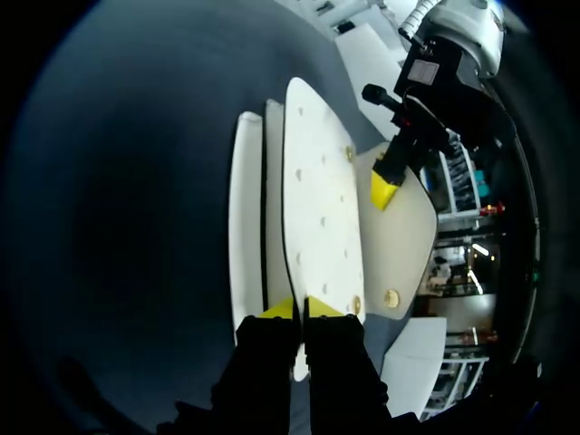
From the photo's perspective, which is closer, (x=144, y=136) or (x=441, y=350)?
(x=144, y=136)

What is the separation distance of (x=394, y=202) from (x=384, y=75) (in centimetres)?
37.6

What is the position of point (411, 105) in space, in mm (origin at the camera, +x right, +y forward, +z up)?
(86, 108, 92)

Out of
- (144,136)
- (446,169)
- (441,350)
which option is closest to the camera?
(144,136)

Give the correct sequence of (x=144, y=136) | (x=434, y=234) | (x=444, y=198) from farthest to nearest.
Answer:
1. (x=444, y=198)
2. (x=434, y=234)
3. (x=144, y=136)

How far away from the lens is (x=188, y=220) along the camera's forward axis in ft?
0.36

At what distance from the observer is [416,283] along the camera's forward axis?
0.478ft

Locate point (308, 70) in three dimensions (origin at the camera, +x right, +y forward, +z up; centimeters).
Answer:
(1.5, 24.6, 26.1)

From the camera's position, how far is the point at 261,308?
129 mm

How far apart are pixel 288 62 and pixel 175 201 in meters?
0.26

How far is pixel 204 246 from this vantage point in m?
0.12

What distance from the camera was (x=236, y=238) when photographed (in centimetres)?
13.2

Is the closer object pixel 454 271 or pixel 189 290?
pixel 189 290

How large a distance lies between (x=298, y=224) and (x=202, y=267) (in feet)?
0.23

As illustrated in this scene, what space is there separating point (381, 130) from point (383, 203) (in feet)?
1.31

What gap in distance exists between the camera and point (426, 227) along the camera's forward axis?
14.1 centimetres

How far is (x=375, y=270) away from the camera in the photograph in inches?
7.64

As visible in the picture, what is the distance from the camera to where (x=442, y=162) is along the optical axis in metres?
1.89

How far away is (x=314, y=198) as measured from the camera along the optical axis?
0.13m

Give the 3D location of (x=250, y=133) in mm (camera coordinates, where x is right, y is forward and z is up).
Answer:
(-42, 148, 79)

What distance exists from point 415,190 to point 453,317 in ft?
15.26

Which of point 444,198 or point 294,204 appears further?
point 444,198
